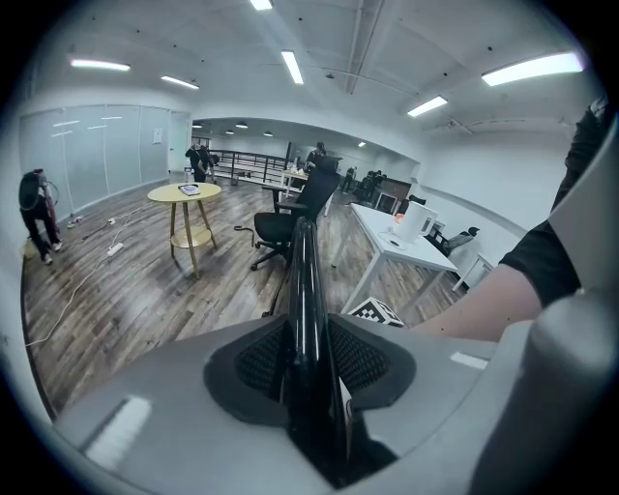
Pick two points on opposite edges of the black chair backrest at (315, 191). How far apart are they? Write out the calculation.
Real size ≈ 39.0 cm
Endpoints: (307, 206), (329, 171)
Size in the image = √((329 - 307)² + (206 - 171)²) = 41 px
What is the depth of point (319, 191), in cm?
127.5
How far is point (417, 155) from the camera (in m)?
3.52
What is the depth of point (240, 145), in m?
4.50
